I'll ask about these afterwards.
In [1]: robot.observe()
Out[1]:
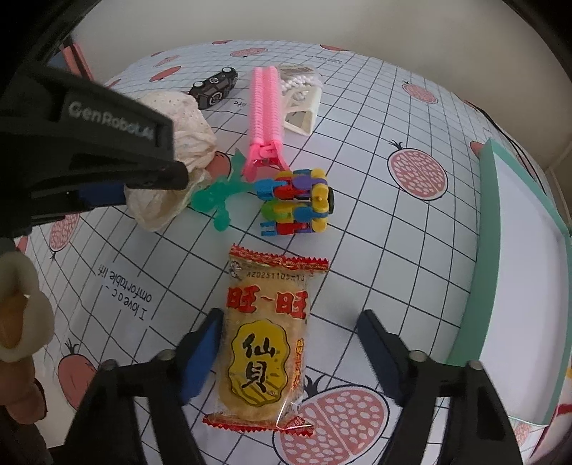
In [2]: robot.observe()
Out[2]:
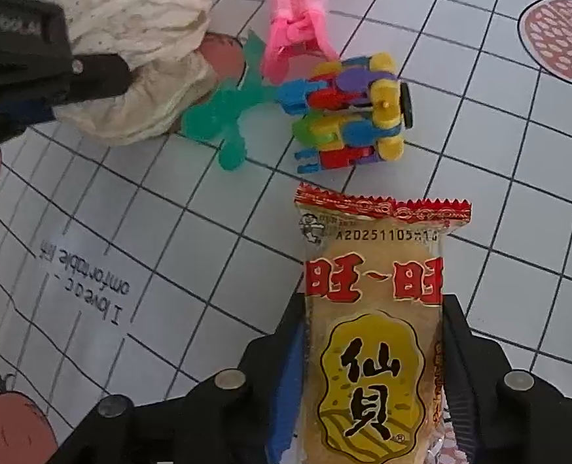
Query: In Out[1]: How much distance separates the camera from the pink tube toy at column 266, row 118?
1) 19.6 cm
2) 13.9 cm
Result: 2)
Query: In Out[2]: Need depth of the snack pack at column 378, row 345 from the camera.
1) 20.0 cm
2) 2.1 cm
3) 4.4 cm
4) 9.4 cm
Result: 4)
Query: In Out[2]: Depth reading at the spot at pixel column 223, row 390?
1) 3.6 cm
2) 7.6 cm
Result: 2)
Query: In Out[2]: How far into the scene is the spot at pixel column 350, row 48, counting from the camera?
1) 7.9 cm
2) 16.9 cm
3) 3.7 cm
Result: 2)
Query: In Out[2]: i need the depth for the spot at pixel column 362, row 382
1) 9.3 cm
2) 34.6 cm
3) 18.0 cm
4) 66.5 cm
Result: 1)
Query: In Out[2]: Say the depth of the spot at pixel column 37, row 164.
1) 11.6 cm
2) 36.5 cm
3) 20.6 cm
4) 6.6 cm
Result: 3)
